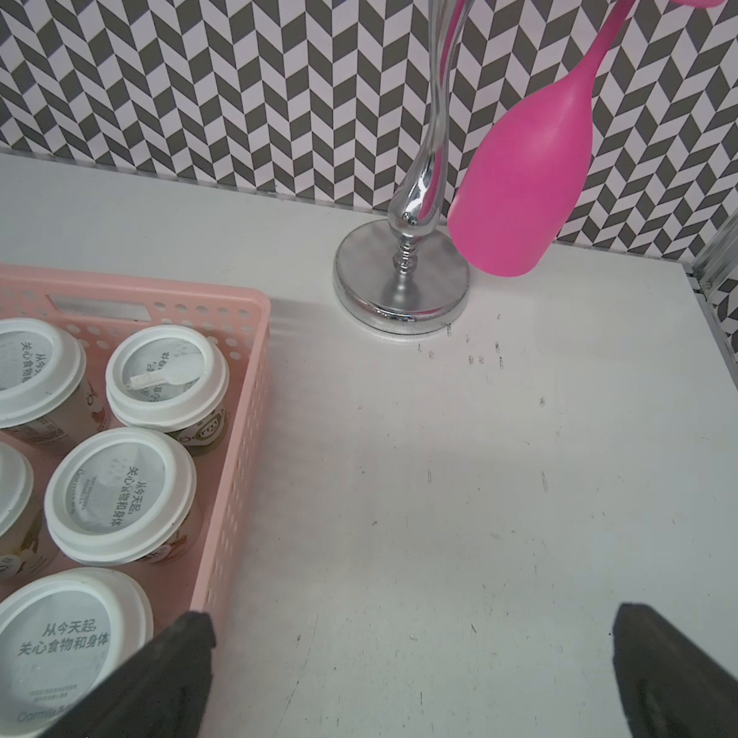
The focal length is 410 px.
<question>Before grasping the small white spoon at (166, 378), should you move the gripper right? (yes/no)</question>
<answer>No</answer>
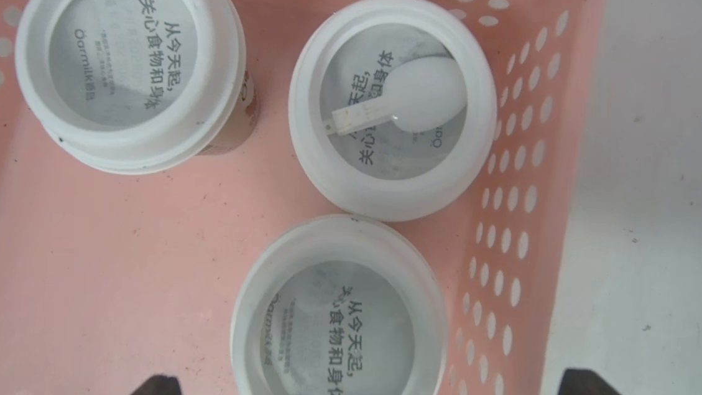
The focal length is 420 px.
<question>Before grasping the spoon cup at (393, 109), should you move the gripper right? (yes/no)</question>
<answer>Yes</answer>
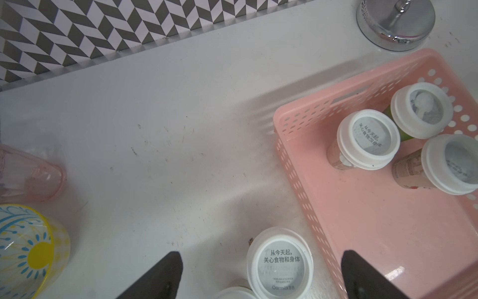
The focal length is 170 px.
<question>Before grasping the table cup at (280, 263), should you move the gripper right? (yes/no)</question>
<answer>Yes</answer>
